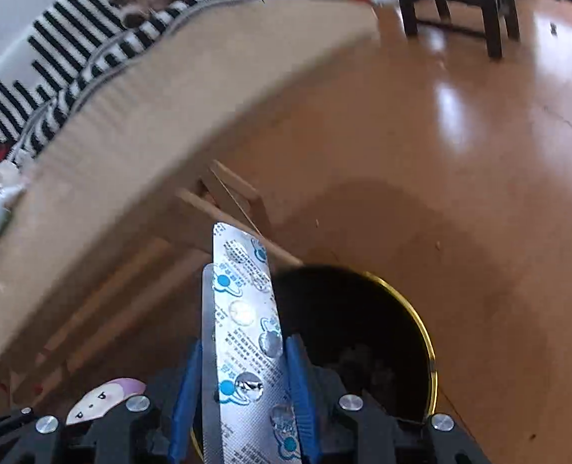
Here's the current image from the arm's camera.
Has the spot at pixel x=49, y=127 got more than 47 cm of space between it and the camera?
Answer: yes
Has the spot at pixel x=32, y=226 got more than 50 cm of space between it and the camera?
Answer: no
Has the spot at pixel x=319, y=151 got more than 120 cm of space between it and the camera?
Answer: no
